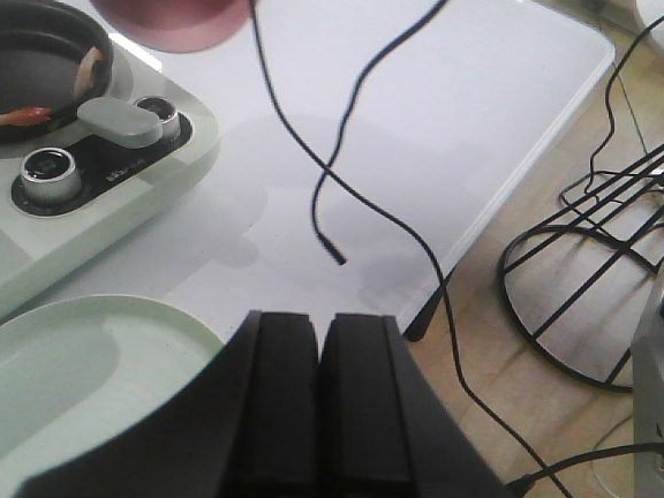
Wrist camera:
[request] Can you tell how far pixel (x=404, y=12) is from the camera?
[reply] 69.2 cm
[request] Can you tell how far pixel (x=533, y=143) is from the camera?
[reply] 57.5 cm
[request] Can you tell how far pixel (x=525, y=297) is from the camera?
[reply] 153.4 cm
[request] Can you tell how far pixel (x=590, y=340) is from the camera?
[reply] 148.7 cm
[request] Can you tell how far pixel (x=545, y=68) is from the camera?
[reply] 66.2 cm
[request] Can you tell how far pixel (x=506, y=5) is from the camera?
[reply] 74.1 cm
